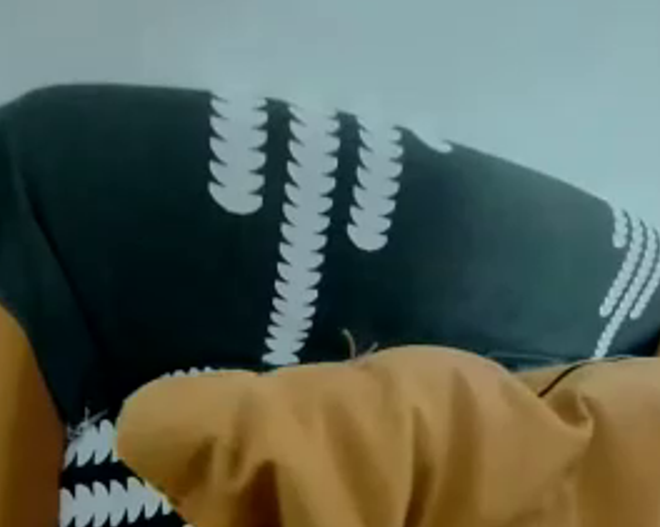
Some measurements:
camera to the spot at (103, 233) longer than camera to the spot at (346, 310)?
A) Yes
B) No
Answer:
B
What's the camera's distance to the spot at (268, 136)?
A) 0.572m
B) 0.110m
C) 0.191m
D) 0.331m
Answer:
D
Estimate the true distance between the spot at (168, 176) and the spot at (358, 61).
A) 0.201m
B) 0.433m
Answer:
A
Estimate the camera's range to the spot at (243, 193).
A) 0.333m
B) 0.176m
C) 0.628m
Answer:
A
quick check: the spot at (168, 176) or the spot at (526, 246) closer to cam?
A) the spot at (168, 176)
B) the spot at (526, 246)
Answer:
A
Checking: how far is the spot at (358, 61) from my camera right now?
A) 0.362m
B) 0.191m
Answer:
A
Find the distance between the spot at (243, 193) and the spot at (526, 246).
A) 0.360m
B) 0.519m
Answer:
A
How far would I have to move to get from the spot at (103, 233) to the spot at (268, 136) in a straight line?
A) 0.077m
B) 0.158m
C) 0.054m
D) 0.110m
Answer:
B
